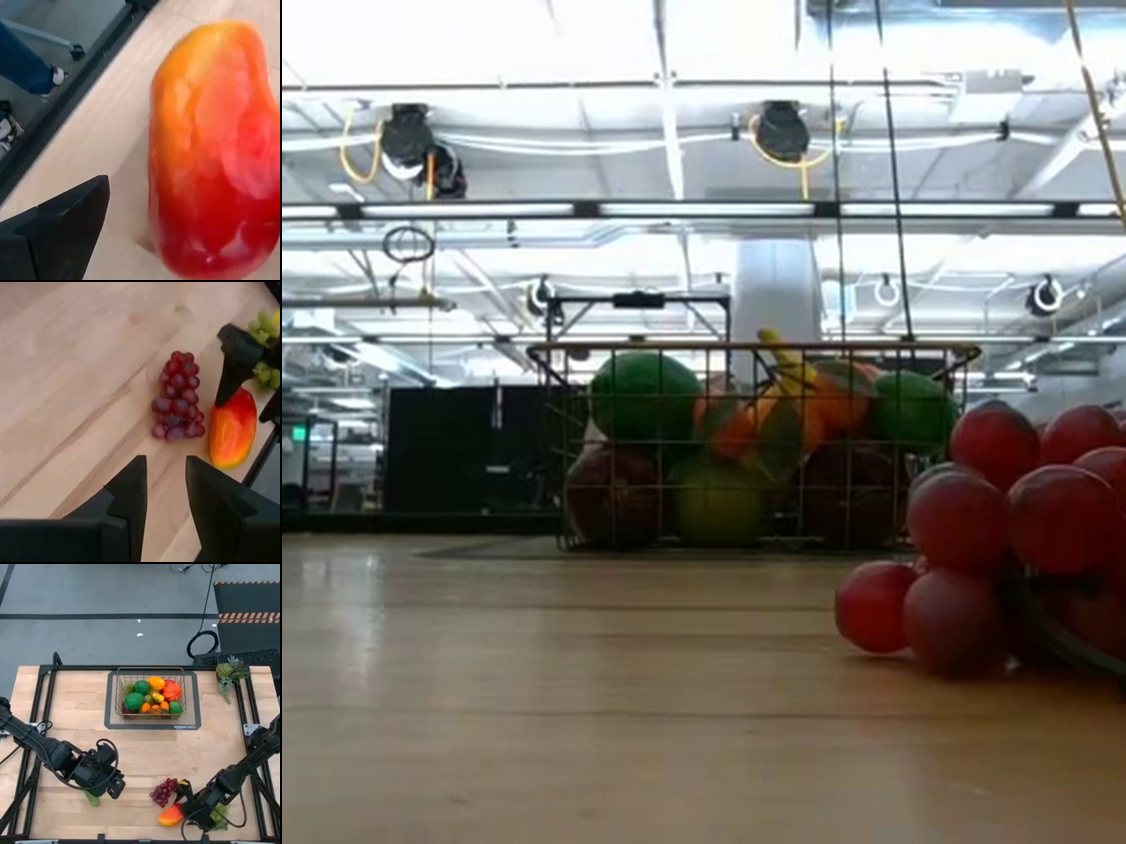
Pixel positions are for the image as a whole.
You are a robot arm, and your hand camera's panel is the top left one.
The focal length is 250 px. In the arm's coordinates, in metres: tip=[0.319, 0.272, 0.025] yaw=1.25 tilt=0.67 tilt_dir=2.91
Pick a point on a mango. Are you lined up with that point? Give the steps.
Mango: pixel (220, 151)
Going straight down, the gripper lands at: (198, 184)
Error right in the image ≈ 0.007 m
Error up in the image ≈ 0.007 m
Image right, in the arm's axes = (cos(yaw), sin(yaw)) = (cos(1.25), sin(1.25)) = (0.315, 0.949)
Image up, in the arm's axes = (-sin(yaw), cos(yaw)) = (-0.949, 0.315)
Move = error right × image right + error up × image up = 0.007 × (0.315, 0.949) + 0.007 × (-0.949, 0.315) = (-0.004, 0.009) m
New position = tip + move = (0.319, 0.272) + (-0.004, 0.009) = (0.315, 0.281) m
Distance to move = √((-0.004)² + 0.009²) = 0.010 m
Lined up (within 0.02 m)? 0.010 < 0.02, so yes
